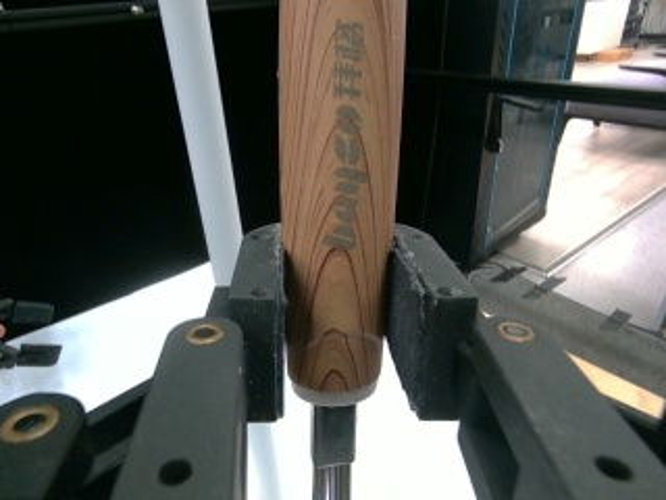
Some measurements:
**Question:** Which lies at a shorter distance from the camera: the point at 44,288 or the point at 167,244?
**Answer:** the point at 44,288

**Question:** Which lies at a shorter distance from the camera: the point at 67,286 or the point at 346,236?
**Answer:** the point at 346,236

**Question:** Which lies at a shorter distance from the camera: the point at 59,71 or the point at 175,167?
**Answer:** the point at 59,71

**Question:** In this picture, how far from the camera is the point at 61,265? A rough figure will do.
**Answer:** about 115cm

